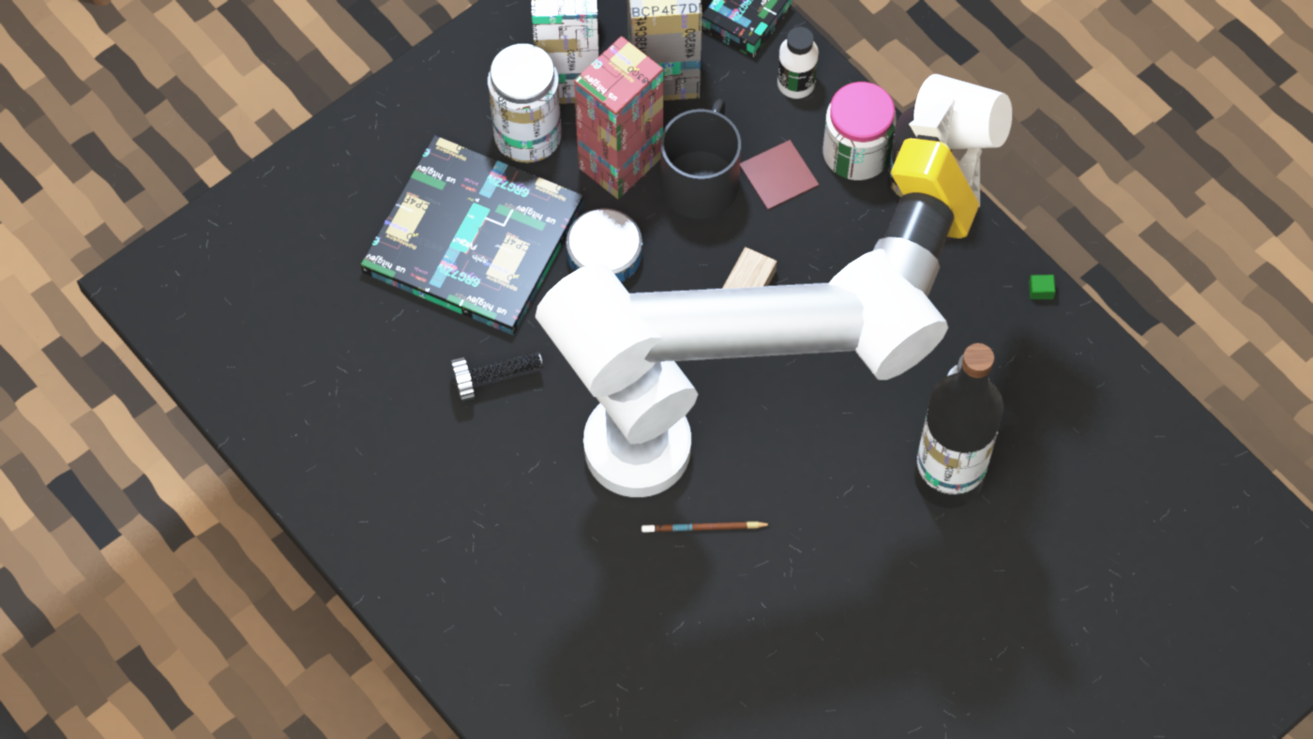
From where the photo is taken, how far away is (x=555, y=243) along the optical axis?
298.8cm

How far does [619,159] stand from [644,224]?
0.10m

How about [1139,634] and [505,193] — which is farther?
[505,193]

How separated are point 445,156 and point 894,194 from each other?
518 mm

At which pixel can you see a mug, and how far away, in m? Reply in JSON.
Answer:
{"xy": [701, 162], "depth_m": 3.054}

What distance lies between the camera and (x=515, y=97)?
293.0 centimetres

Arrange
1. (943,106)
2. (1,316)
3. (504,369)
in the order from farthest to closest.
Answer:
(1,316)
(504,369)
(943,106)

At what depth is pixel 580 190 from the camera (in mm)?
3042

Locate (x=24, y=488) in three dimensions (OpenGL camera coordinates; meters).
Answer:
(-0.852, -0.160, -3.557)

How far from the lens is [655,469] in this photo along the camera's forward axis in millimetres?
2854

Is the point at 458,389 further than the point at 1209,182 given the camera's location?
No

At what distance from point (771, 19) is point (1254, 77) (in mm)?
1034

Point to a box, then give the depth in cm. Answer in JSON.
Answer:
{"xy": [566, 38], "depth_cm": 296.6}

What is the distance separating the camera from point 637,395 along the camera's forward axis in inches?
105.58

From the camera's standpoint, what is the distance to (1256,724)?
2767 mm

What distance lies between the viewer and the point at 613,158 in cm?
295.9

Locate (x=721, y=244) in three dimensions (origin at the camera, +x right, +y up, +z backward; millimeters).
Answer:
(74, 143, -3012)

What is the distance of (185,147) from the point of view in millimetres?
3784

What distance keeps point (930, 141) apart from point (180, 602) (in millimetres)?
1346
